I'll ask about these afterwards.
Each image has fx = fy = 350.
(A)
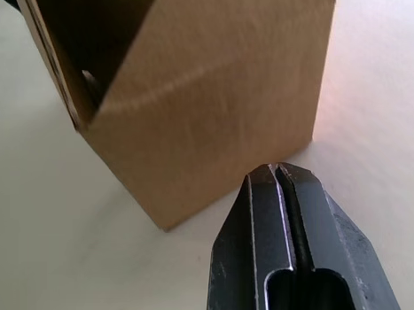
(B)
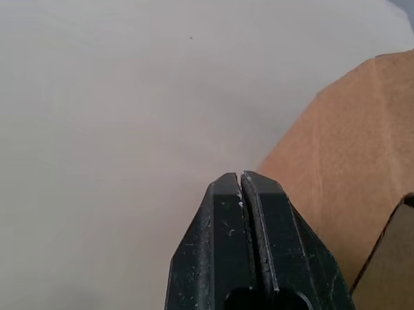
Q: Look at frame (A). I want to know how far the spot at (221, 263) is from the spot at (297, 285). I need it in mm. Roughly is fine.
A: Roughly 14 millimetres.
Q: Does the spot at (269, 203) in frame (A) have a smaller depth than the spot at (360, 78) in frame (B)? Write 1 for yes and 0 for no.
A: 1
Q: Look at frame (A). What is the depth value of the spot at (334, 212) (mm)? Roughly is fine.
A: Roughly 69 millimetres.
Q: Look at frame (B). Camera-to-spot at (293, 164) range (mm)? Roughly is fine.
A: Roughly 125 millimetres.
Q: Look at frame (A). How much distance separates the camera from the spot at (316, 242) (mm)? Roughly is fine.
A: Roughly 62 millimetres.
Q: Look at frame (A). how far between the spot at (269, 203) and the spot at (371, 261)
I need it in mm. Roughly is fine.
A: Roughly 22 millimetres.
